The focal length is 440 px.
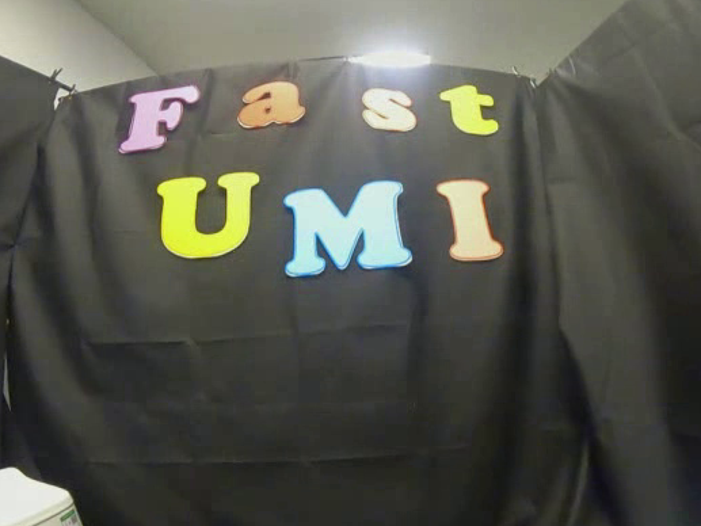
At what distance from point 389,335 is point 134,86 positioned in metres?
1.446

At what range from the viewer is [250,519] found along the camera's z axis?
2.948 feet

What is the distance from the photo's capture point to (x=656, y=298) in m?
0.836

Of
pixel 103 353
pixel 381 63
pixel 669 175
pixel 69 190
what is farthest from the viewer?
pixel 381 63

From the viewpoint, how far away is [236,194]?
1.273 meters

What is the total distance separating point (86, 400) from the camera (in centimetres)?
100.2

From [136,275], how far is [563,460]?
127.6 centimetres

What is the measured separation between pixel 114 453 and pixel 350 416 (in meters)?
0.645

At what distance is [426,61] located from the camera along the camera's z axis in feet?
5.197

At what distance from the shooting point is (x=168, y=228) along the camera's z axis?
1219mm

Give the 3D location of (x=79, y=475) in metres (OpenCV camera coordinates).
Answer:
(-0.750, 0.603, 0.904)

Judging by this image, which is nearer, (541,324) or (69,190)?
(541,324)

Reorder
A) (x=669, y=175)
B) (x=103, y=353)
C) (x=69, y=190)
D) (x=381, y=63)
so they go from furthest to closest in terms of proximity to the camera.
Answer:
(x=381, y=63)
(x=69, y=190)
(x=103, y=353)
(x=669, y=175)

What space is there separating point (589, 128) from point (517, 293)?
2.152 ft

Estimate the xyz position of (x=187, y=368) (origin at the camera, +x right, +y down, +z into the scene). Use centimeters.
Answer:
(-41.8, 29.1, 104.9)

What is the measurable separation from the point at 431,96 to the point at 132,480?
5.424 ft

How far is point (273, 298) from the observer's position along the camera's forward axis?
113.3 centimetres

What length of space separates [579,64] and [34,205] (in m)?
1.874

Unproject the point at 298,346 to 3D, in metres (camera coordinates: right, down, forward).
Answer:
(-0.129, 0.234, 1.080)

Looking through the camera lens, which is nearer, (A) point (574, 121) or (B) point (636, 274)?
(B) point (636, 274)

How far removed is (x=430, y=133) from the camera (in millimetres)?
1386

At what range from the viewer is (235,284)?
114.9 cm

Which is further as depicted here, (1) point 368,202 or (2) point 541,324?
(1) point 368,202
